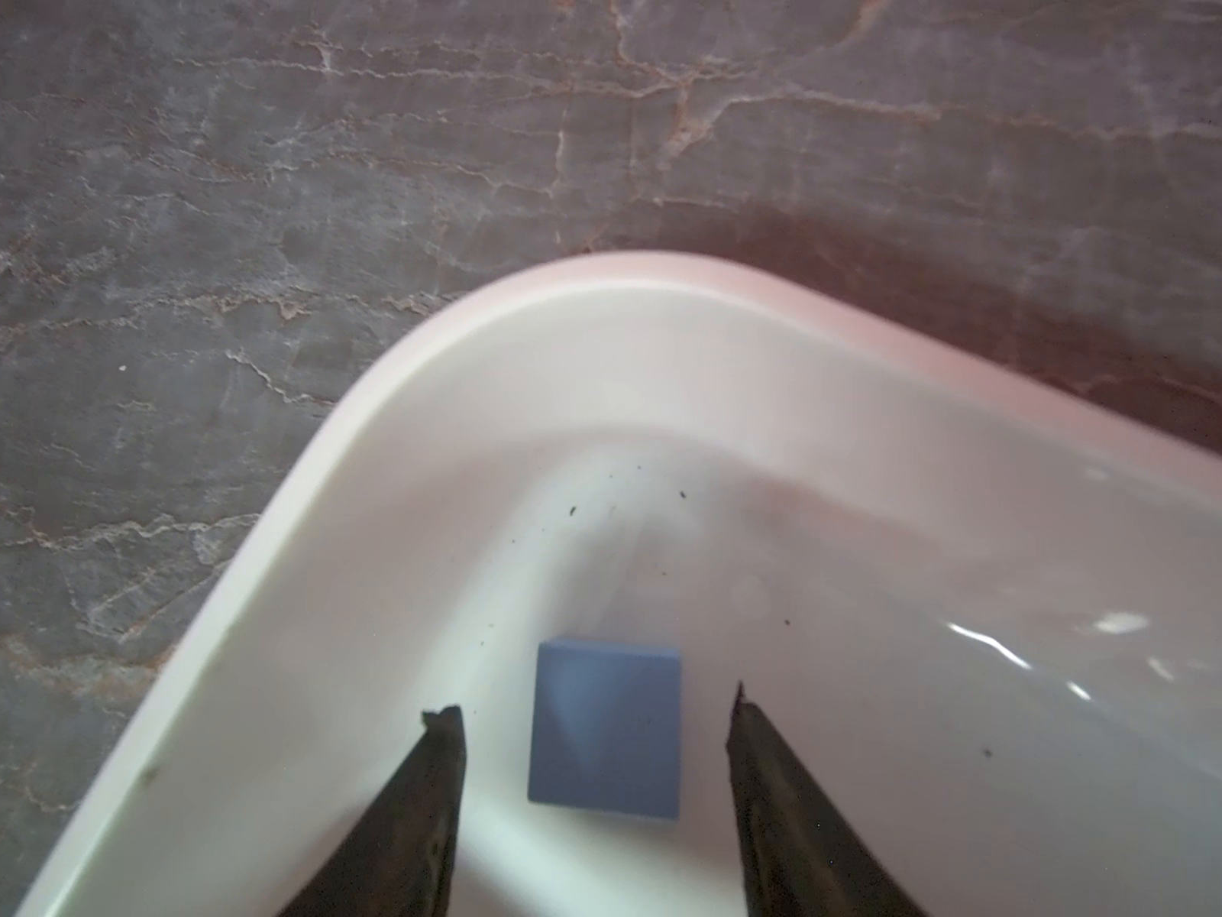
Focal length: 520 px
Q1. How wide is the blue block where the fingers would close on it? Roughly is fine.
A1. Approx. 3 centimeters.

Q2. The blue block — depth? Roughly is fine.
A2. Approx. 10 centimeters.

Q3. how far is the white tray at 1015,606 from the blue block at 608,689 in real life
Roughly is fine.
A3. Approx. 8 centimeters.

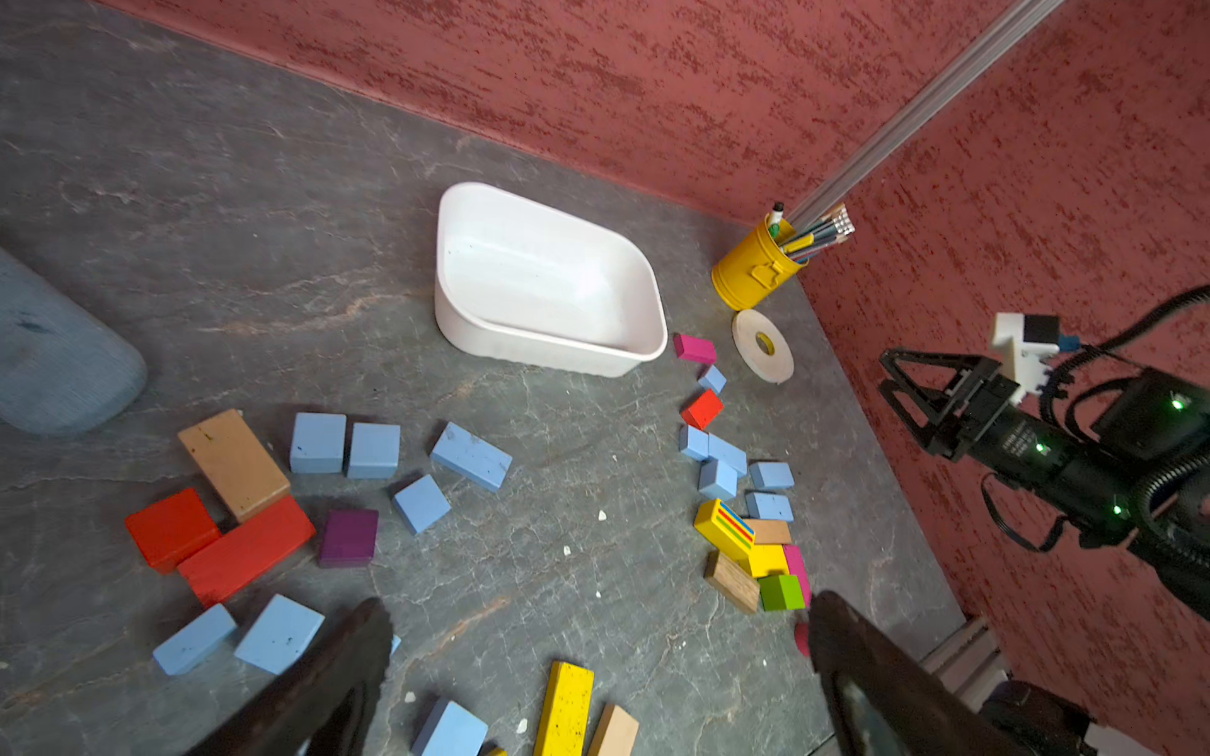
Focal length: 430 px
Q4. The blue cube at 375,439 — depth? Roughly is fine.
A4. Approx. 30 centimeters.

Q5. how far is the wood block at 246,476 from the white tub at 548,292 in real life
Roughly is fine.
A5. Approx. 32 centimeters.

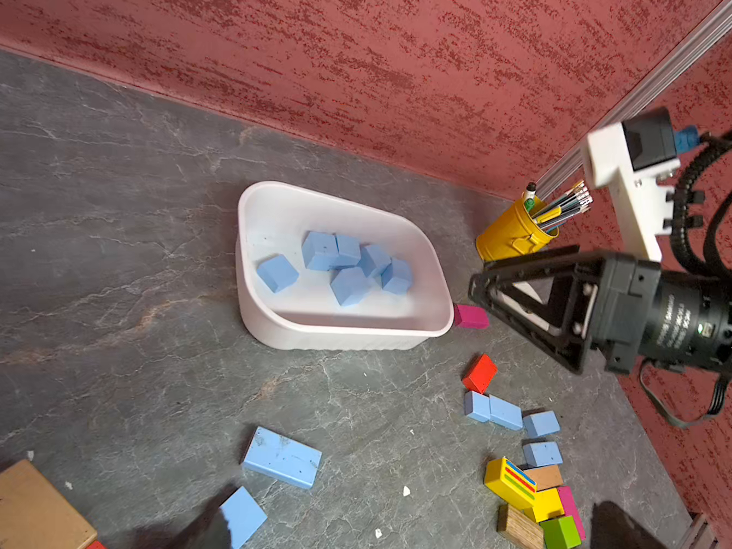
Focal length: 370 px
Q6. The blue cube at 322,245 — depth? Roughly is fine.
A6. Approx. 42 centimeters.

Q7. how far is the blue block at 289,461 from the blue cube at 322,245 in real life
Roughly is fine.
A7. Approx. 22 centimeters.

